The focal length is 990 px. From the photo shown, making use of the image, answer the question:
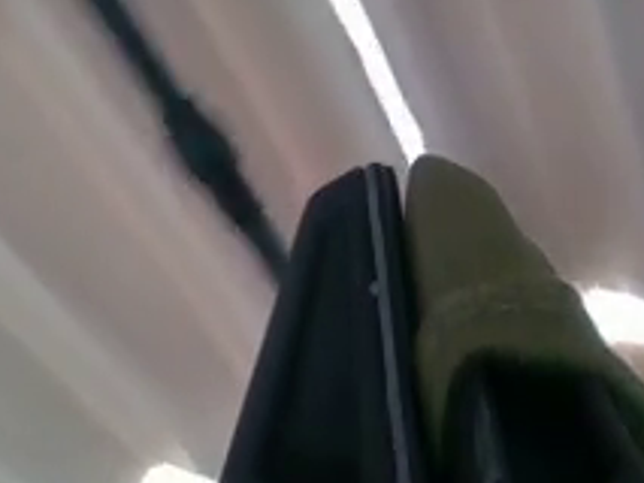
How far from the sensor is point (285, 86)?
85.4cm

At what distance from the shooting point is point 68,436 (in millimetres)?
1189

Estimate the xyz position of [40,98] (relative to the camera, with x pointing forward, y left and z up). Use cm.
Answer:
(81.2, 23.2, 11.8)

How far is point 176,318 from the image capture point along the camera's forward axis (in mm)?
1052

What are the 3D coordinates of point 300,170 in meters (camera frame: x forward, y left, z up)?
(0.931, 0.020, 0.067)

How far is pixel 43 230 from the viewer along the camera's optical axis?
927 millimetres

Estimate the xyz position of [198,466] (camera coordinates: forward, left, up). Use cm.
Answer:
(128.8, 16.3, -29.6)

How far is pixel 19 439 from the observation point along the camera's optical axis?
117.9 cm

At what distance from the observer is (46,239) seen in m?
0.938

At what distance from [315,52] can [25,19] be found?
0.771ft

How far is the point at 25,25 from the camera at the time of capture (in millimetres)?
758

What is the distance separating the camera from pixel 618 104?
93.0cm

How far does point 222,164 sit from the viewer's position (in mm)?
539
